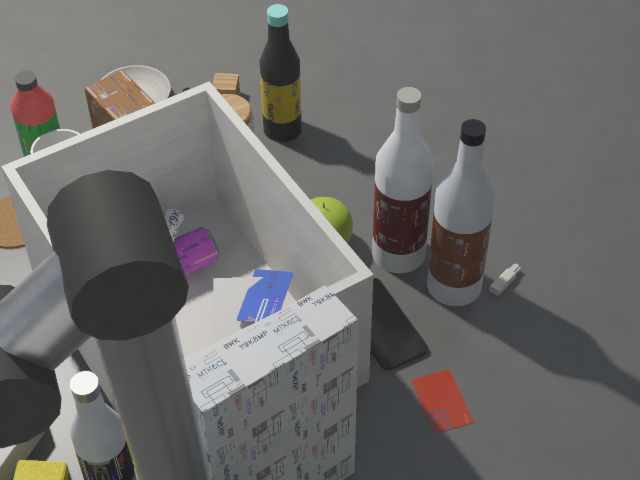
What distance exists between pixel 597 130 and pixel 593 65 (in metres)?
0.155

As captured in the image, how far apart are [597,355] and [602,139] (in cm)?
41.5

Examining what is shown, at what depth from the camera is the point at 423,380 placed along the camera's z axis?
1.558 meters

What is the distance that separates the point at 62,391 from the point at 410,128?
1.849ft

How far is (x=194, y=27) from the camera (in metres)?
2.037

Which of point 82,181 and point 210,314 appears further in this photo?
point 210,314

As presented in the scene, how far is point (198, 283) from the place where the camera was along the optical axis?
166.5 centimetres

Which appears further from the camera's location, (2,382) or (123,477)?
(123,477)

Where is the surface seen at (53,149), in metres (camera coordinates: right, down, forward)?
(-0.342, -0.116, 1.533)

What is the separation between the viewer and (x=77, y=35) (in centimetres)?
202.5

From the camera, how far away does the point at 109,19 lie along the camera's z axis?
205.3 cm

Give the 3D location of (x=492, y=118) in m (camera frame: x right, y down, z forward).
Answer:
(0.272, -0.192, 1.884)

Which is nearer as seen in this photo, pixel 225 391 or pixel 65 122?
pixel 225 391

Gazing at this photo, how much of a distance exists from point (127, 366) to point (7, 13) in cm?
135.1

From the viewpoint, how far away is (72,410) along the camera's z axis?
1533 mm

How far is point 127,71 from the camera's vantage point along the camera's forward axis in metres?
1.936

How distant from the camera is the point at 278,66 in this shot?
68.58 inches

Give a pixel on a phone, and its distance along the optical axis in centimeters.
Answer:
[392,331], 160.1 centimeters
